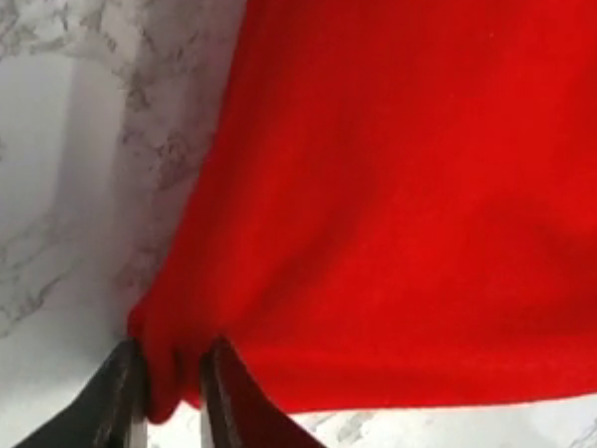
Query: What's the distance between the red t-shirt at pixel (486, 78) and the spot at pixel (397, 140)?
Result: about 2.0 cm
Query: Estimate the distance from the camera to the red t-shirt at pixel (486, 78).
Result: about 14.7 cm
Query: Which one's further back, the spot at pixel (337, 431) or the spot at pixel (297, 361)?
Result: the spot at pixel (337, 431)
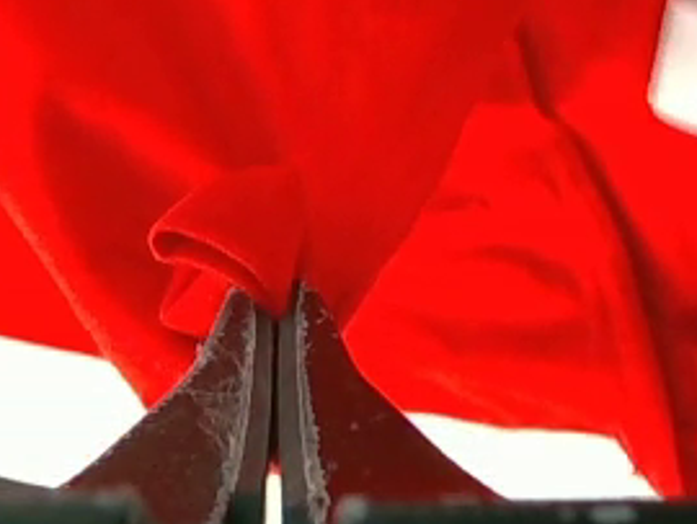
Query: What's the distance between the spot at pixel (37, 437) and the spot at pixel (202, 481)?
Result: about 34.1 cm
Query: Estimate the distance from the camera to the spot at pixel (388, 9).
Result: about 22.9 cm
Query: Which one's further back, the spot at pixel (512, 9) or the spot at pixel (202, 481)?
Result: the spot at pixel (512, 9)
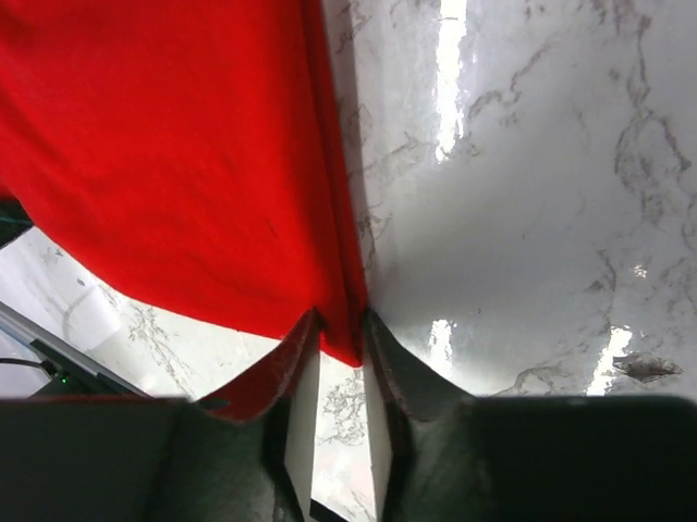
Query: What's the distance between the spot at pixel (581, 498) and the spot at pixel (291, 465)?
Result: about 4.4 cm
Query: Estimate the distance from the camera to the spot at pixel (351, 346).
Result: about 15.5 cm
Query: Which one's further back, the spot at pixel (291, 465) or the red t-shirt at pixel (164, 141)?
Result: the red t-shirt at pixel (164, 141)
